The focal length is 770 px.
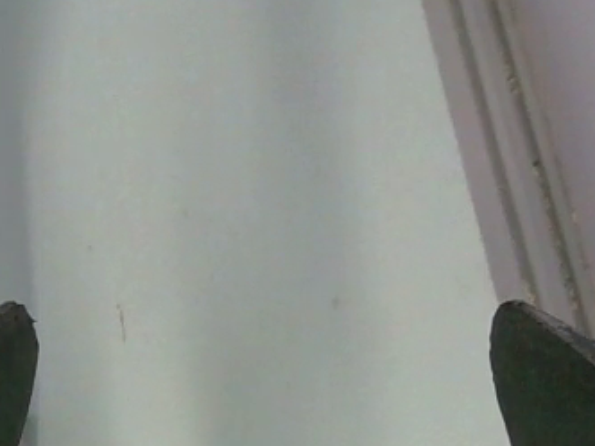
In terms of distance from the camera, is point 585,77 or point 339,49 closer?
point 585,77

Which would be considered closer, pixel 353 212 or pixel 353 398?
pixel 353 398

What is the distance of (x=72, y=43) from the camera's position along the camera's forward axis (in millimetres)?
559

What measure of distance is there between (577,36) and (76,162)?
0.350m

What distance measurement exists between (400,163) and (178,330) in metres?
0.190

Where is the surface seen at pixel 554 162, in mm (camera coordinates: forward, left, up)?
(563, -184, 44)

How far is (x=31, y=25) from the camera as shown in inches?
22.15

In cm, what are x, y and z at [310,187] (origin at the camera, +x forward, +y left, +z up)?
(53.3, -0.8, 2.5)

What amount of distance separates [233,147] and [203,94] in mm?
47

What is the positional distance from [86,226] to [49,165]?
5.3 centimetres

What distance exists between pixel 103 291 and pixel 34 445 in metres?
0.106

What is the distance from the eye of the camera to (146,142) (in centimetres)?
53.9

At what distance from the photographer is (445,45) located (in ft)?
1.894

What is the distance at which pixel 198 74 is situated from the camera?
0.556 metres

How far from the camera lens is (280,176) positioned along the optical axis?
535 millimetres

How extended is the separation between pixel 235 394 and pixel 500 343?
36.8cm

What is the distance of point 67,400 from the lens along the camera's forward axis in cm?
48.6

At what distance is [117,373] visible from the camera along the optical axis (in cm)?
49.2

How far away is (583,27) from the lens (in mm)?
510

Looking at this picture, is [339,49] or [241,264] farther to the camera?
[339,49]

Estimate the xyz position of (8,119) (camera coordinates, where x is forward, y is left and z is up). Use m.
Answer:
(0.540, 0.207, 0.074)
